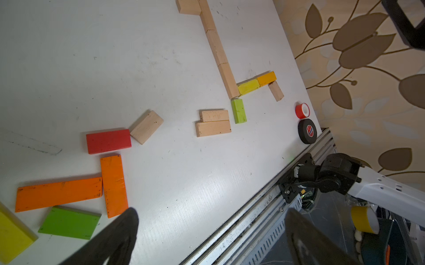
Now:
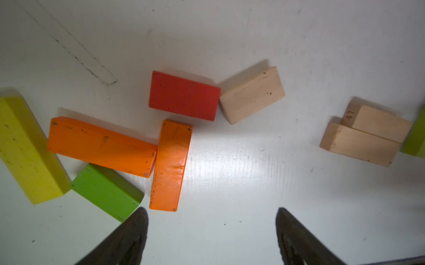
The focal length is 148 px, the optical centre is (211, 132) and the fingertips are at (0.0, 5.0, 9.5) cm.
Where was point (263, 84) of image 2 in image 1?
[150, 119]
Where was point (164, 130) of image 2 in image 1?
[102, 162]
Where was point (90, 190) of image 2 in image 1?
[58, 226]
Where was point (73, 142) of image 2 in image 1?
[38, 197]
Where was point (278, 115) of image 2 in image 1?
[167, 130]
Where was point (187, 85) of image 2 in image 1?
[108, 134]
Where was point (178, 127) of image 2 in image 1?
[111, 158]
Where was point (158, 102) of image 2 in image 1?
[94, 149]
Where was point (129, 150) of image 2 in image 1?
[82, 184]
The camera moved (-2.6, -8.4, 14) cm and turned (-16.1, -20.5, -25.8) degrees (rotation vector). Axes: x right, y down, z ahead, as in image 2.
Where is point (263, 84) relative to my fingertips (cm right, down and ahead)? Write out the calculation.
In image 1: (150, 119)
Lens distortion: small
Without the rotation = (150, 119) rotated by (16.1, 20.5, 25.8) degrees = (223, 64)
Parallax in x = 223 - 263 = -40 px
Pixels from centre = 223 - 211 = 12 px
Depth = (focal length * move right - pixels from centre * move ahead) / parallax = (148 * (-2.6) - 12 * 14) / (-40) = (-384.8 - 168) / (-40) = -552.8 / (-40) = 13.8 cm
Right of the camera ~ 4.8 cm
Down from the camera ~ -4.2 cm
From the fingertips = (right, down, depth) - fingertips = (4.8, -4.2, 13.8) - (0.0, 5.0, 9.5) = (4.8, -9.2, 4.3) cm
Between the fingers? no
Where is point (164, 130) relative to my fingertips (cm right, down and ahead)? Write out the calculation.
In image 1: (102, 162)
Lens distortion: small
Without the rotation = (102, 162) rotated by (16.1, 20.5, 25.8) degrees = (173, 87)
Parallax in y = 87 - 130 = -43 px
Pixels from centre = 87 - 132 = -45 px
Depth = (focal length * move down - pixels from centre * move ahead) / parallax = (148 * (-8.4) - (-45) * 14) / (-43) = (-1243.2 - (-630)) / (-43) = -613.2 / (-43) = 14.3 cm
Right of the camera = (x - centre x) * depth / focal length = (164 - 211) * 14.3 / 148 = -4.5 cm
Down from the camera = (y - centre y) * depth / focal length = (130 - 132) * 14.3 / 148 = -0.2 cm
From the fingertips = (right, down, depth) - fingertips = (-4.5, -0.2, 14.3) - (0.0, 5.0, 9.5) = (-4.5, -5.2, 4.8) cm
Between the fingers? no
